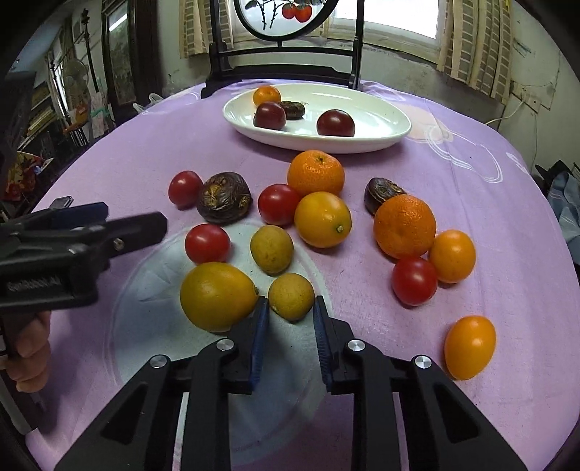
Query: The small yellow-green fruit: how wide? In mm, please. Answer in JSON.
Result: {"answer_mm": 25}
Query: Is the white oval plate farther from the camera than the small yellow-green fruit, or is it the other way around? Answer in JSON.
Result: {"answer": "white oval plate"}
